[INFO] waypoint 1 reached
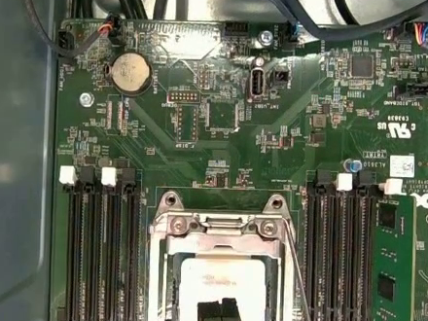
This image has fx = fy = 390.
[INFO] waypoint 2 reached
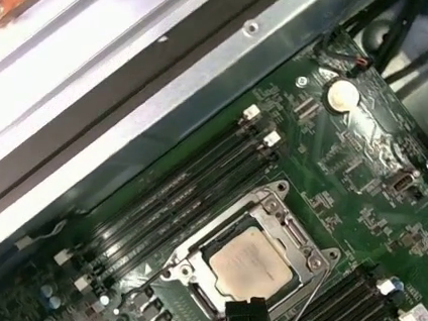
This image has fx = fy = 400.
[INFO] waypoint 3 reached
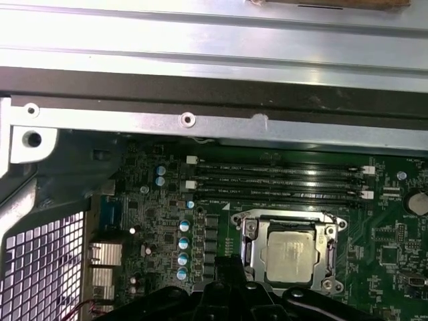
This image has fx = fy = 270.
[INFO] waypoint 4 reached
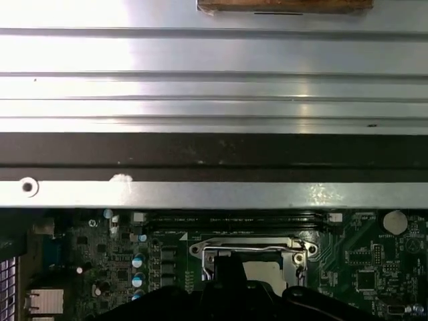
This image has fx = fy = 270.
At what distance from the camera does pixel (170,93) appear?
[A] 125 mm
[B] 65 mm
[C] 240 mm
C
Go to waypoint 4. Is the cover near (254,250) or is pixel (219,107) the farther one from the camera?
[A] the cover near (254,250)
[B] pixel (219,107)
B
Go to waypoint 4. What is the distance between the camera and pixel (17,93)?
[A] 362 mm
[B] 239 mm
B
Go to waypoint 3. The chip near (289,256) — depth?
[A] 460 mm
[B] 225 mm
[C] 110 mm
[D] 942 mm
B
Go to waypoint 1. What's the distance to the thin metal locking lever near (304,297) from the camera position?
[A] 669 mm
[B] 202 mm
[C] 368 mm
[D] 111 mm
B
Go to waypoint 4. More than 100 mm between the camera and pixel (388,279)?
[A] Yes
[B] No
A
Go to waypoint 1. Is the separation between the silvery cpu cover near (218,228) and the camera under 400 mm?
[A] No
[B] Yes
B
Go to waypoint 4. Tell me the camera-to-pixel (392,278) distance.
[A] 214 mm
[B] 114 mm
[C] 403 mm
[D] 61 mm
A
